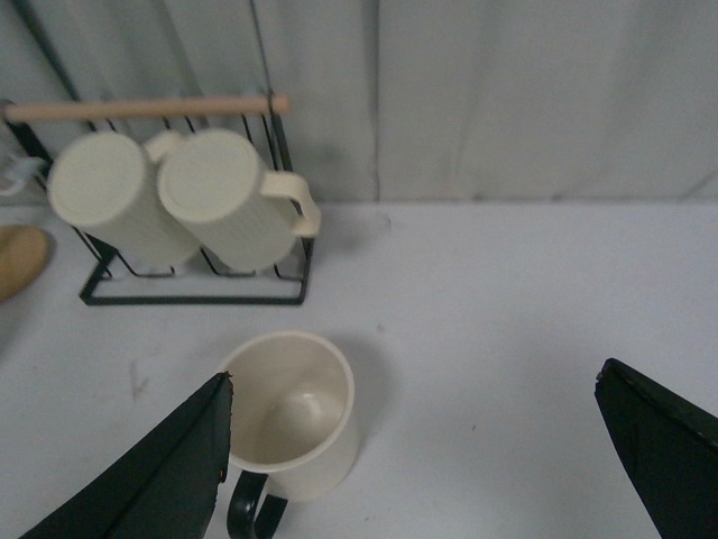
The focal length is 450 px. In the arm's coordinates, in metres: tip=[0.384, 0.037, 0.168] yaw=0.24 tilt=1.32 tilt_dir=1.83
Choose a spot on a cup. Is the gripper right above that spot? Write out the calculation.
Cup: at (295, 438)
Spot straight below the gripper: below the picture
Gap right in the picture ≈ -0.073 m
Gap up in the picture ≈ 0.103 m
Picture right, in the arm's axes = (cos(yaw), sin(yaw)) = (cos(0.24), sin(0.24)) = (0.971, 0.238)
Picture up, in the arm's axes = (-sin(yaw), cos(yaw)) = (-0.238, 0.971)
Move = gap right * picture right + gap up * picture up = -0.073 * (0.971, 0.238) + 0.103 * (-0.238, 0.971) = (-0.095, 0.083) m
Target = tip + move = (0.384, 0.037) + (-0.095, 0.083) = (0.289, 0.120) m
Length of the move = sqrt((-0.095)^2 + 0.083^2) = 0.126 m
Lined up (within 0.02 m)? 0.126 >= 0.02, so no
